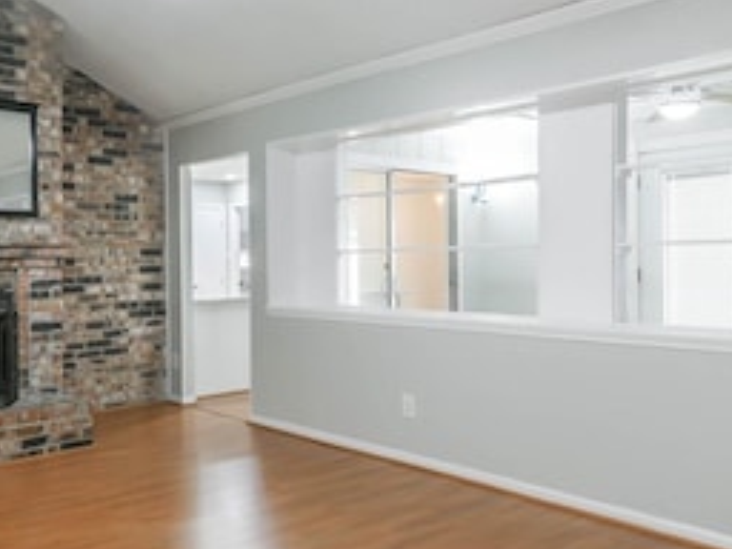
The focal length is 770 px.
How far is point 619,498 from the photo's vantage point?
386 centimetres

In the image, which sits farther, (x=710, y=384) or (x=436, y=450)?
(x=436, y=450)

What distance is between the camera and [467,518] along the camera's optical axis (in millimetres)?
3755

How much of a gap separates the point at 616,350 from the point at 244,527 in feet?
6.16

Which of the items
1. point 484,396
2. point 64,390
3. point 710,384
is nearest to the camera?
point 710,384

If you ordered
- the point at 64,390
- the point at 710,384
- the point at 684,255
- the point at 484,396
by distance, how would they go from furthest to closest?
1. the point at 684,255
2. the point at 64,390
3. the point at 484,396
4. the point at 710,384

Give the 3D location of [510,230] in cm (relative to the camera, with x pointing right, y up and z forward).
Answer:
(134, 45, 819)

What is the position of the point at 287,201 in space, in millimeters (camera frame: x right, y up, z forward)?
(-574, 507, 5344)

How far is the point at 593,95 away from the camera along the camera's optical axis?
13.0 ft

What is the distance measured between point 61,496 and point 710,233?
541 cm

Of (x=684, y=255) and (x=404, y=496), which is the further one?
(x=684, y=255)

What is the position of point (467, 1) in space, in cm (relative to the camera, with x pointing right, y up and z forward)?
(45, 132, 389)

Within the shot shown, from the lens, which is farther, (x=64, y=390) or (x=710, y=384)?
(x=64, y=390)

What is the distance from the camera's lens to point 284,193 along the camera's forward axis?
533cm

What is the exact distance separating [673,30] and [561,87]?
0.51m

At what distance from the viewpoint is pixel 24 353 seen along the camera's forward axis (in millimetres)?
4738

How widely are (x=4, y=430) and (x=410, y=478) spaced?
2355 mm

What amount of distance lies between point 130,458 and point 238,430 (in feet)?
3.35

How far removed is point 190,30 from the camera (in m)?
4.66

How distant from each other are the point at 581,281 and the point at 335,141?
6.23 feet

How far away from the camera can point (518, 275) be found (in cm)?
782

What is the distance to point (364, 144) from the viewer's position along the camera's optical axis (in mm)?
6028

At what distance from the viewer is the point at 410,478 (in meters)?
4.35
